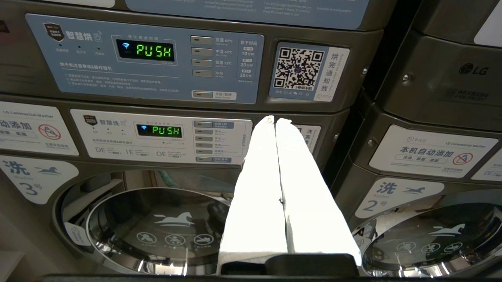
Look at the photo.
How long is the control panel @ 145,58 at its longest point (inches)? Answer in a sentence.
The actual length of the control panel @ 145,58 is close to 11 in.
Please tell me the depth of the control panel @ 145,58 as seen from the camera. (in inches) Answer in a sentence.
The control panel @ 145,58 sits 13 in from the camera.
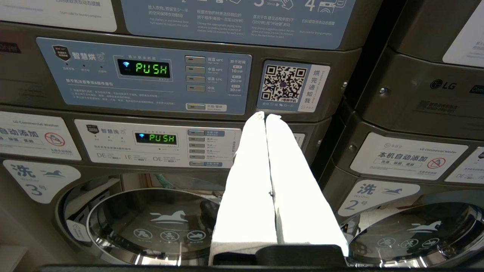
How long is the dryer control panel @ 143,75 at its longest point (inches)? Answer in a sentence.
The actual length of the dryer control panel @ 143,75 is close to 11 in.
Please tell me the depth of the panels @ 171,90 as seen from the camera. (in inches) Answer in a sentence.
The panels @ 171,90 sits 15 in from the camera.
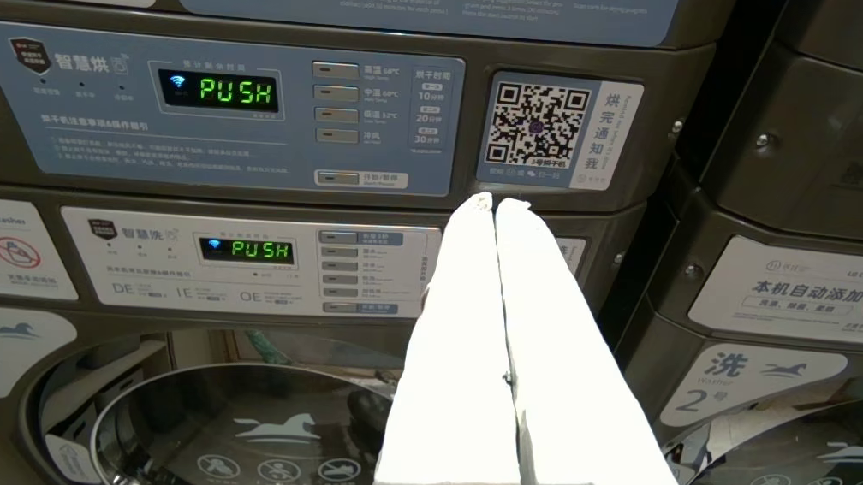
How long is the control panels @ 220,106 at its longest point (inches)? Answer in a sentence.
The actual length of the control panels @ 220,106 is close to 11 in.
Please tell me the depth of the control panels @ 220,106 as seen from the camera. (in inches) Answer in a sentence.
The control panels @ 220,106 sits 14 in from the camera.
